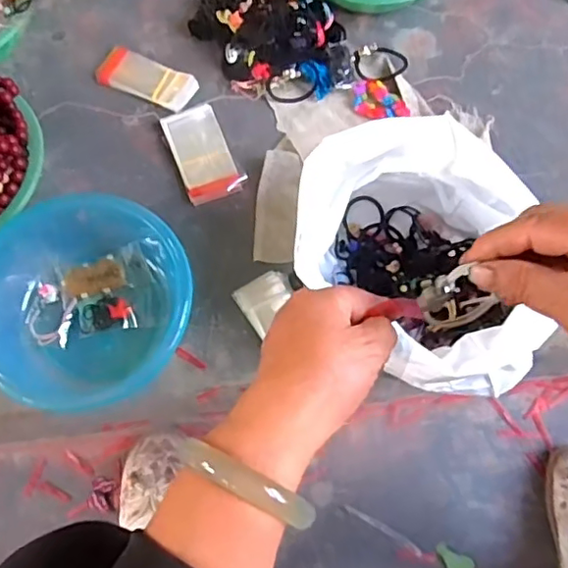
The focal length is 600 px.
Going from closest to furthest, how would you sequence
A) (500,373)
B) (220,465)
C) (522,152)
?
(220,465)
(500,373)
(522,152)

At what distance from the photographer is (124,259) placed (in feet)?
2.236

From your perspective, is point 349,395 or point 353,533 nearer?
point 349,395

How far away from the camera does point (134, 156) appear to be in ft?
2.422

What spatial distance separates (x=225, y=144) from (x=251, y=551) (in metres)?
0.548

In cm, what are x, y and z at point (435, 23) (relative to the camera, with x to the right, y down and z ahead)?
(20.4, -35.2, 81.0)

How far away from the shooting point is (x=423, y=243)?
0.675m

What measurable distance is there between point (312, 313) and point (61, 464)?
2.033 ft

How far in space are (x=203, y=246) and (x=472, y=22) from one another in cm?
48.4

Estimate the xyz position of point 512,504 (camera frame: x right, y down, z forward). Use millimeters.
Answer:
(295, 285, 774)

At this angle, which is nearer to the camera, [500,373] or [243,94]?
[500,373]

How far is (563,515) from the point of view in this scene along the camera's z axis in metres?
0.727

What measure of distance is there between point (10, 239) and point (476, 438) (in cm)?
64.1

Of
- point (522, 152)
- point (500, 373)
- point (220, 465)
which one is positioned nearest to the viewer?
point (220, 465)

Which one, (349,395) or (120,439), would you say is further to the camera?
(120,439)

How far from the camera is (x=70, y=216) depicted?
2.331 ft

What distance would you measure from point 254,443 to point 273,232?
444 mm

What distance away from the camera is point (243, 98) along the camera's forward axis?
0.765 meters

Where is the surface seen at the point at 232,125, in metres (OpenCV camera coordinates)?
(-0.066, -0.201, 0.755)

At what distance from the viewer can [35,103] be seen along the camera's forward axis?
0.770 m

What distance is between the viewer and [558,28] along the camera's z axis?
2.687 ft

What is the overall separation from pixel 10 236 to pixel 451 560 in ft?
2.194

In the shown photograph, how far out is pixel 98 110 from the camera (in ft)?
2.496
